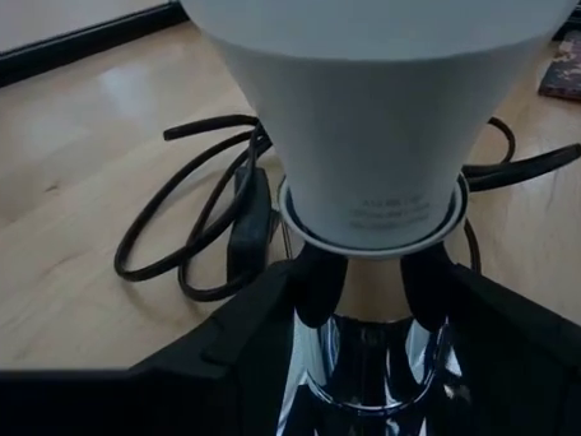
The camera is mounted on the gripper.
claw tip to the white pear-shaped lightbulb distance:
0.070 m
